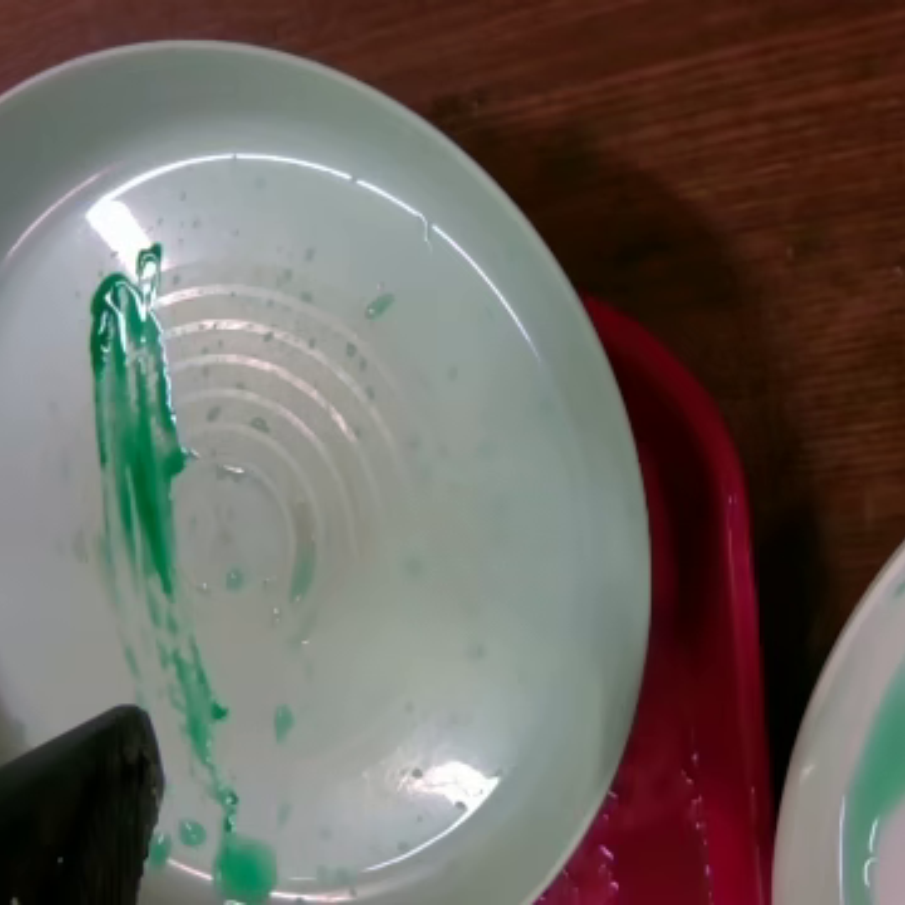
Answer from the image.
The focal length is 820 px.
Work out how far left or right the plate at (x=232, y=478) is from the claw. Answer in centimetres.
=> 6.6 left
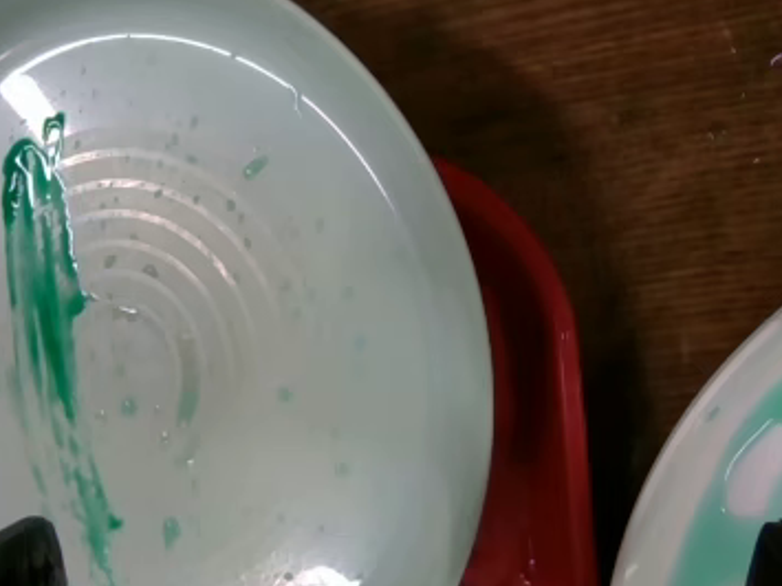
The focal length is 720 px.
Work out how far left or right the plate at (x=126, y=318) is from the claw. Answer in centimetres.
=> 6.6 left
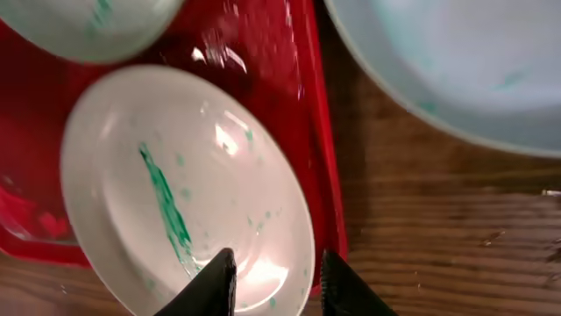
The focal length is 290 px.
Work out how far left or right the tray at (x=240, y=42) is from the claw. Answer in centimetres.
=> 2.1 left
